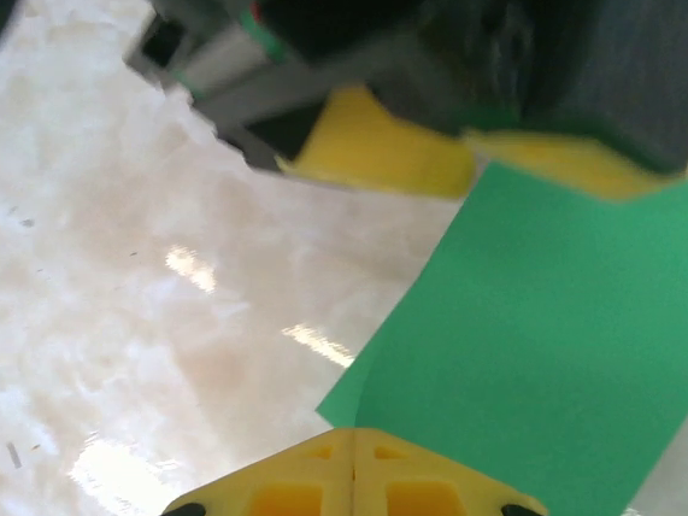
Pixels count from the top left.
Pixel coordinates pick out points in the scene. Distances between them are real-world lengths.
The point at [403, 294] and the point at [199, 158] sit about 0.101 meters from each other.
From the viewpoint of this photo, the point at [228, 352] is 0.176 meters away.
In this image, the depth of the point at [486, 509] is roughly 0.060 meters.
